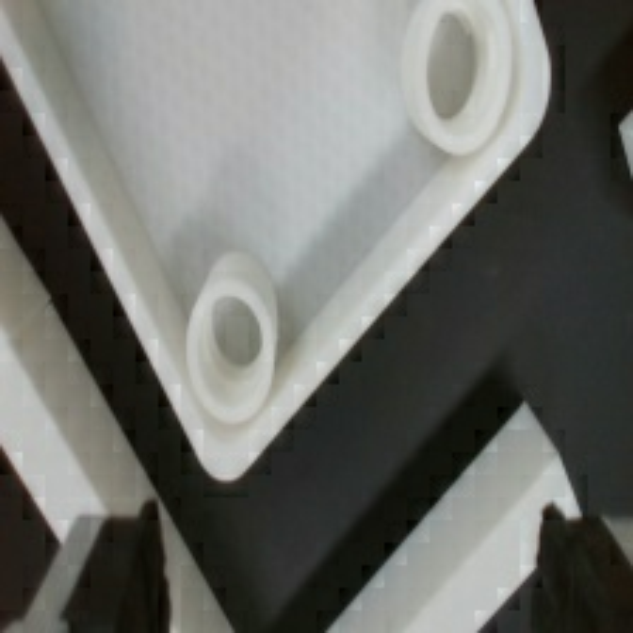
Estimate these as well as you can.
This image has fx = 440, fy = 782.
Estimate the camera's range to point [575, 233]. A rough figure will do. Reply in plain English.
The camera is separated from point [575, 233] by 196 mm.

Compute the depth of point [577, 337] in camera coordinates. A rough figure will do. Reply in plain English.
From the lens, point [577, 337] is about 204 mm away.

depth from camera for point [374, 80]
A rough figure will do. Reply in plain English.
Point [374, 80] has a depth from the camera of 180 mm.

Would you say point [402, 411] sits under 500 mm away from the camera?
yes

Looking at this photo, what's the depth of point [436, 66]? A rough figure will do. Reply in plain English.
From where the picture was taken, point [436, 66] is about 181 mm away.

